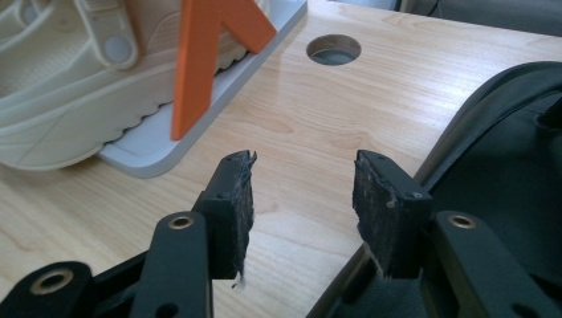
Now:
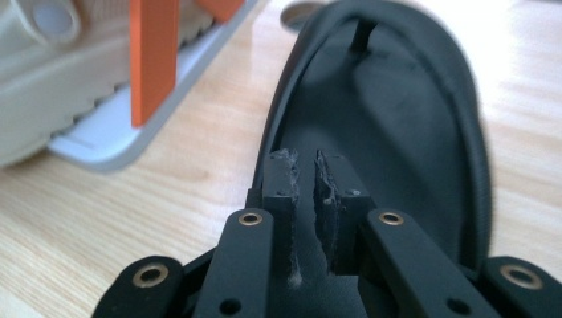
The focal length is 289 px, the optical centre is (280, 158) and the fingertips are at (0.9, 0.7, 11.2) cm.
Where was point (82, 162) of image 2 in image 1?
[126, 168]
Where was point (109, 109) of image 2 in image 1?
[152, 124]
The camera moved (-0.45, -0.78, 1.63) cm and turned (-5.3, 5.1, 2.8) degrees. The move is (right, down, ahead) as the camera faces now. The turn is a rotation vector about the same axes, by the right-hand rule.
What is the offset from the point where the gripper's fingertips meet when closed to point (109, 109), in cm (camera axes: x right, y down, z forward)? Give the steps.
In image 1: (152, 124)
Lens distortion: small
With the camera's turn undone = (152, 124) rotated by (5.3, -5.1, -2.8) degrees = (115, 102)
Disparity in y = 102 − 109 = -7 px, too small to triangulate
Depth ≈ 18.3 cm
Right of the camera = (x − centre x) × depth / focal length = (109 − 280) × 18.3 / 289 = -10.8 cm
Down from the camera = (y − centre y) × depth / focal length = (109 − 158) × 18.3 / 289 = -3.1 cm
Offset = (right, down, depth) − fingertips = (-10.8, -3.1, 18.3) − (0.9, 0.7, 11.2) = (-11.7, -3.8, 7.1) cm
If I closed now, would that point be between the fingertips? no
